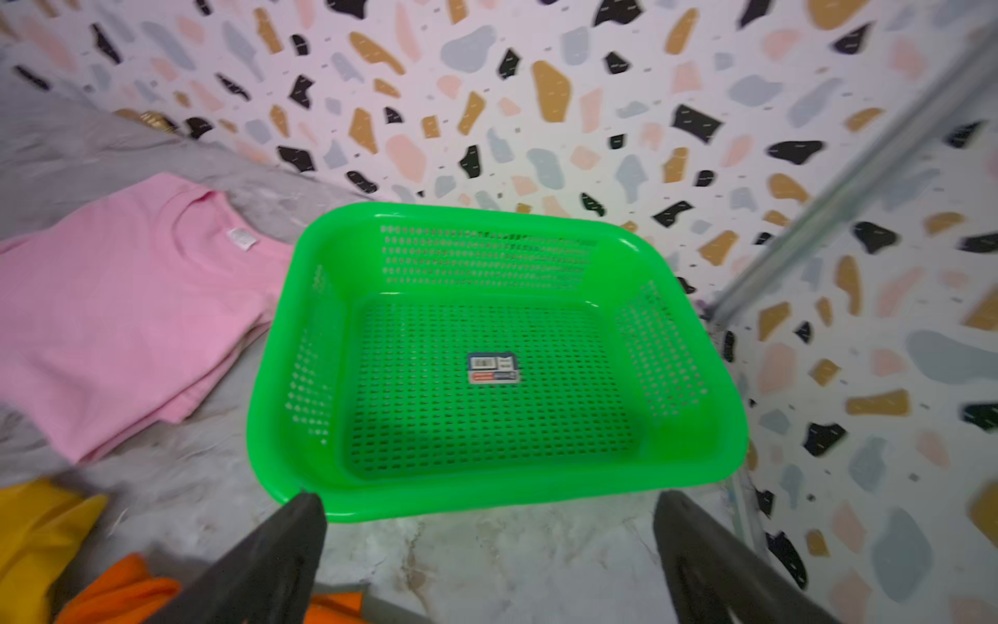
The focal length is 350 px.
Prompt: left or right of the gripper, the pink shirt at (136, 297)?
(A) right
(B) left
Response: (B) left

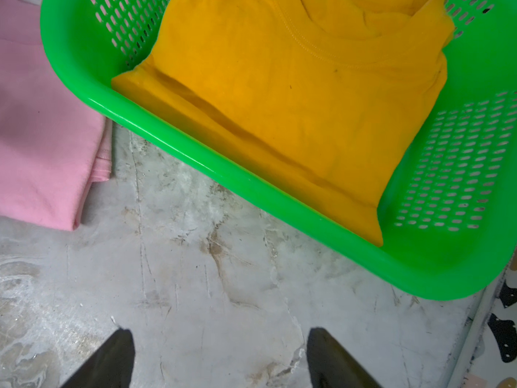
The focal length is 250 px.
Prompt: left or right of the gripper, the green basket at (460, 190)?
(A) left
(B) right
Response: (B) right

